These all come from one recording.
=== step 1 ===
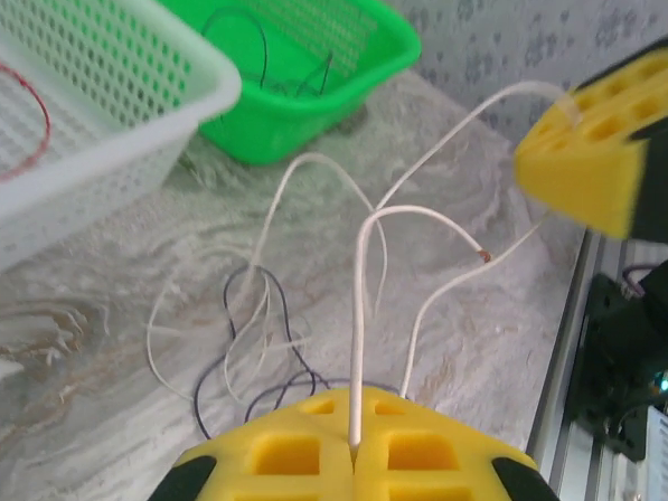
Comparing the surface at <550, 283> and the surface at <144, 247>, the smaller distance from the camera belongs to the surface at <144, 247>.
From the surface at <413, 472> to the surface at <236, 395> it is 22.9 centimeters.
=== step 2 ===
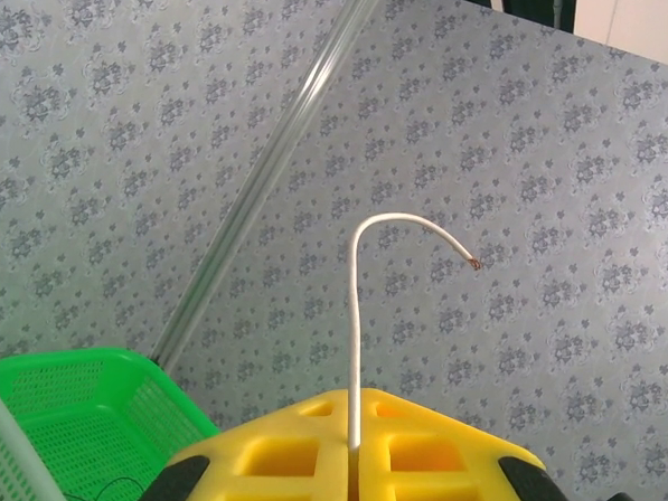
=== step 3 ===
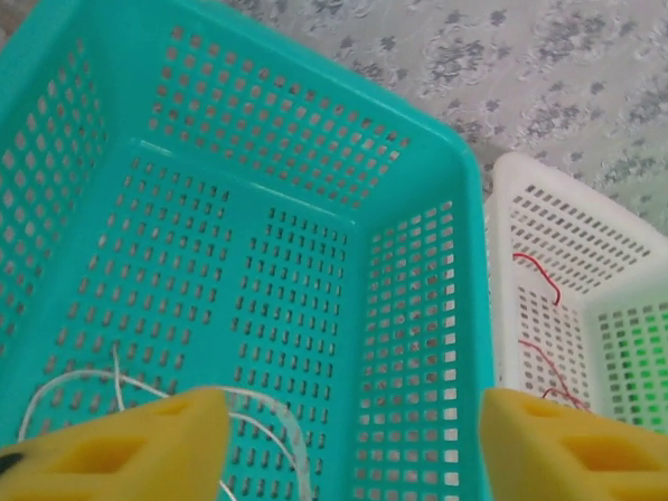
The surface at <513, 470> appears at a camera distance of 7.5 centimeters.
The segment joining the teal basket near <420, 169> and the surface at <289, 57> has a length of 11.9 centimeters.
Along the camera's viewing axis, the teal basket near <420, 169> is 31.8 centimeters out.
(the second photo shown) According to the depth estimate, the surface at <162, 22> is 61.1 centimeters from the camera.
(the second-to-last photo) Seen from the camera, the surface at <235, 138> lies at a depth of 83.2 centimeters.
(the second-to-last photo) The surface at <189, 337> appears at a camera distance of 98.2 centimeters.
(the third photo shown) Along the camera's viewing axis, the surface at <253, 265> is 30.8 centimeters out.
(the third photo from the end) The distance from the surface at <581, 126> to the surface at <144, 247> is 27.4 centimeters.
